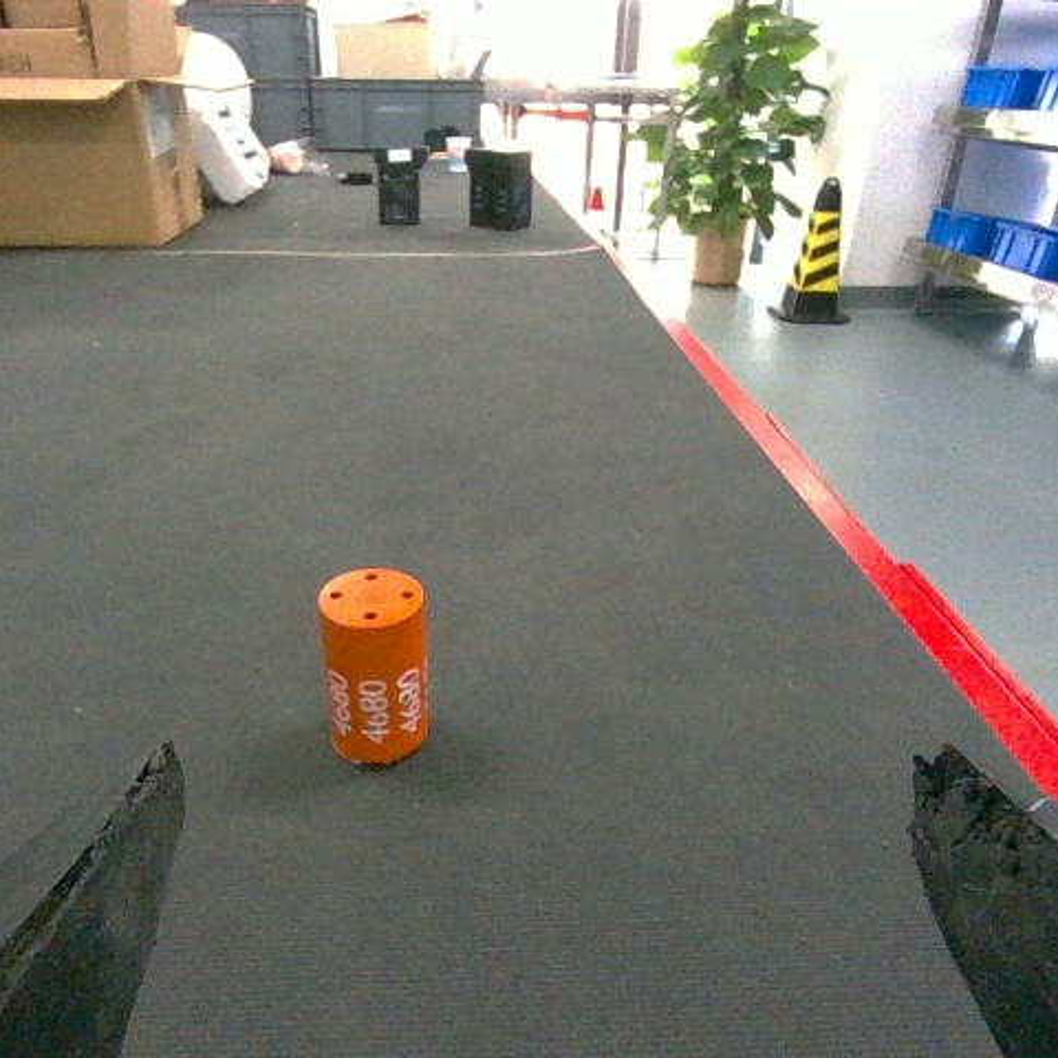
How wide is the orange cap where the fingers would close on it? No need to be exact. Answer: About 4 cm
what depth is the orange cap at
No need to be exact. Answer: About 36 cm
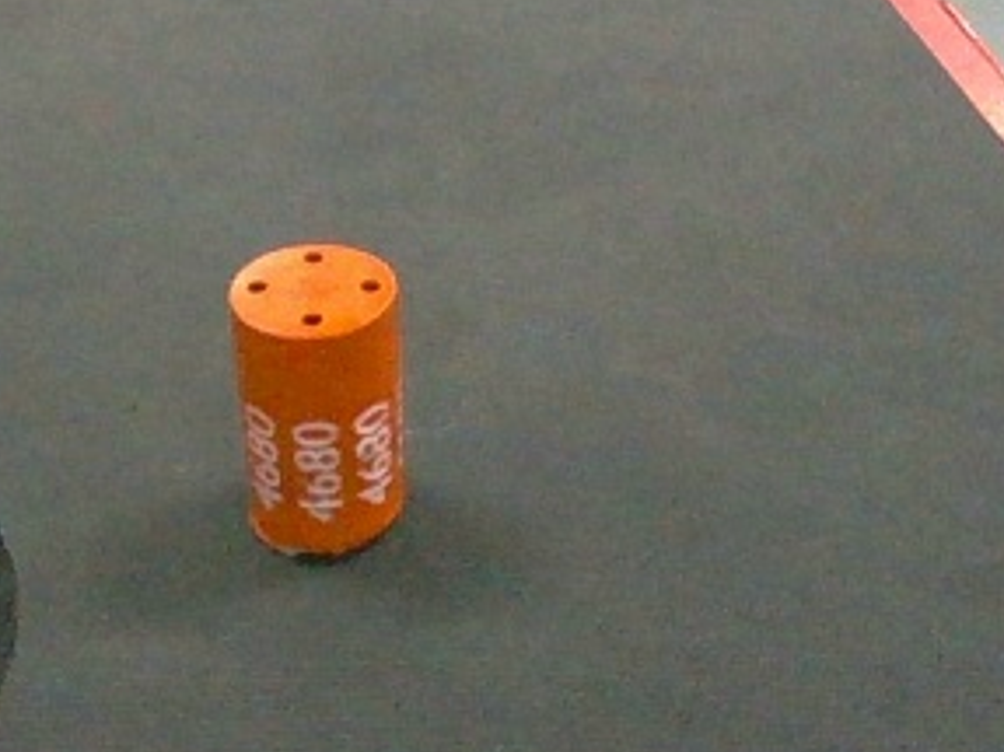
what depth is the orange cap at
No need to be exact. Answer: About 37 cm
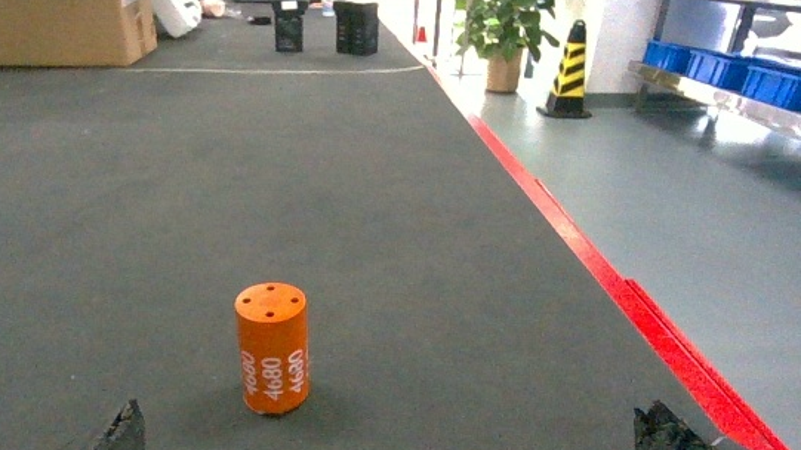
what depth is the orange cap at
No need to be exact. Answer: About 37 cm
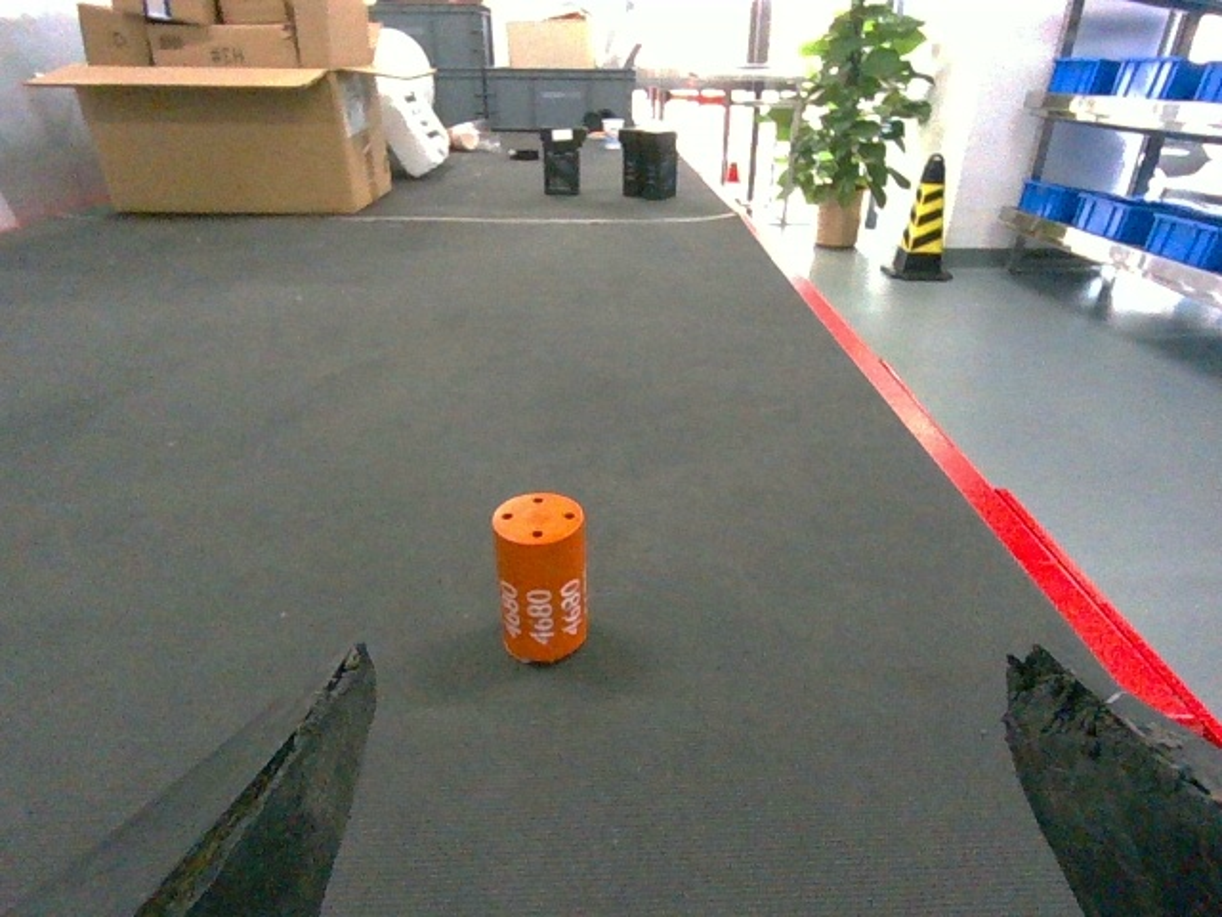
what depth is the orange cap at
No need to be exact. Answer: About 37 cm
